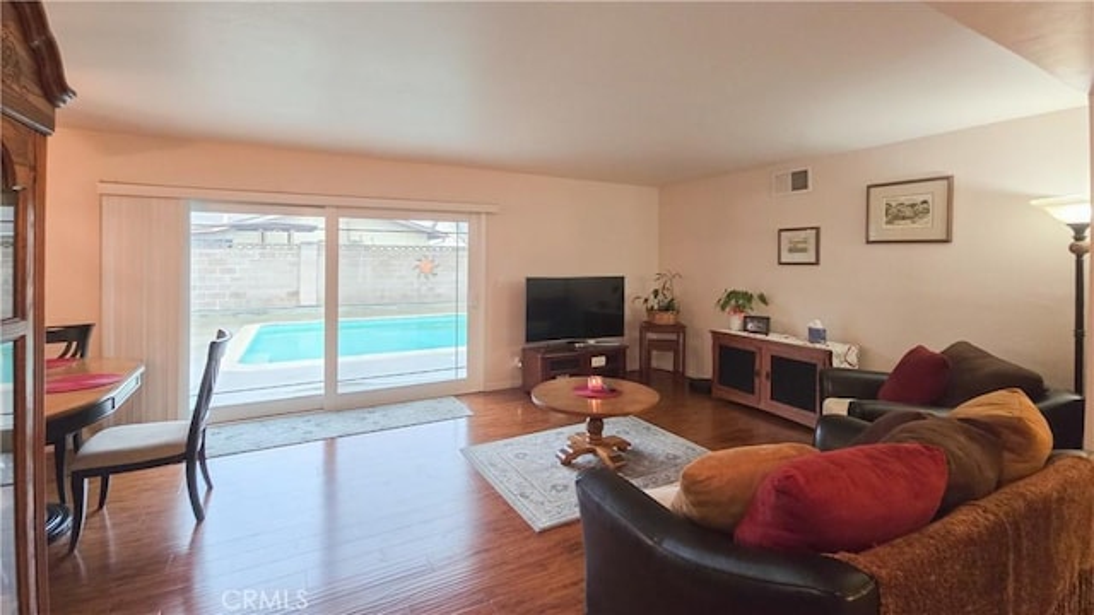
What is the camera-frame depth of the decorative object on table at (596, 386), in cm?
334.2
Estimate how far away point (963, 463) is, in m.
1.374
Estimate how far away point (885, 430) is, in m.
1.735
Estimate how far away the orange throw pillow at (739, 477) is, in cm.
129.5
